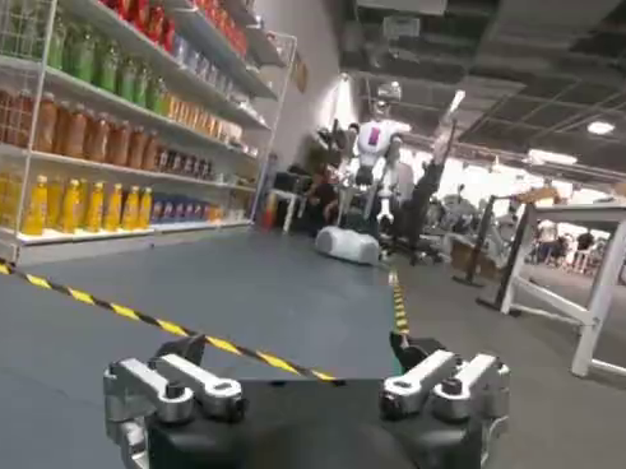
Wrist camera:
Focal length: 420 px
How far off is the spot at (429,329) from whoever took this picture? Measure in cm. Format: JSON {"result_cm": 206.1}
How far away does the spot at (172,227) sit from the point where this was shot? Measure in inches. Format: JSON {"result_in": 100.9}
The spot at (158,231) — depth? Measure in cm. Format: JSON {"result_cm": 238.2}
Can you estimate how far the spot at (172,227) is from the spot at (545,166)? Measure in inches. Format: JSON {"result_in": 218.1}
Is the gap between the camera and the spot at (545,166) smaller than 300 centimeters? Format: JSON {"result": false}
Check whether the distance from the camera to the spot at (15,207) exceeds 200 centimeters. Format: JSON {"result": false}
